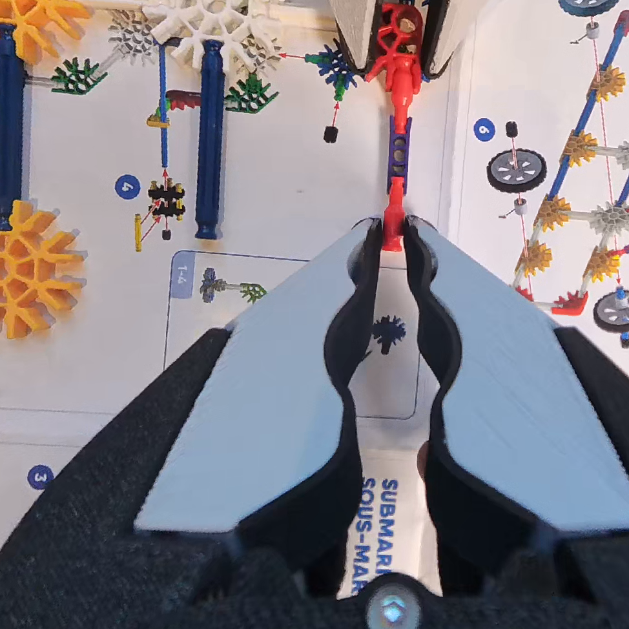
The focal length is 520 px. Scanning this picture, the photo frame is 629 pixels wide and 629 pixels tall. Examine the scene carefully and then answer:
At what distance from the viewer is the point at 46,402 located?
16.5 cm

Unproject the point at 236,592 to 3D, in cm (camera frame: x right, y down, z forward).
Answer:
(-0.7, 3.0, 6.2)

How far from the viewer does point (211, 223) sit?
0.15 metres

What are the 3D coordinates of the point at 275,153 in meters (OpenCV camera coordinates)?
(-0.009, -0.048, 0.153)

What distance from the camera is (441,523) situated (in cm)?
7.7

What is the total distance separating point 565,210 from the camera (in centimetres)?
14.7

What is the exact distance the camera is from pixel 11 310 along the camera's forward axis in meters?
0.16

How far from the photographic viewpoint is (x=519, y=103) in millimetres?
145

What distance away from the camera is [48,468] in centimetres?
16.6

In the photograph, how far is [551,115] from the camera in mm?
145

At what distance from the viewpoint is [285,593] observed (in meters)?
0.06
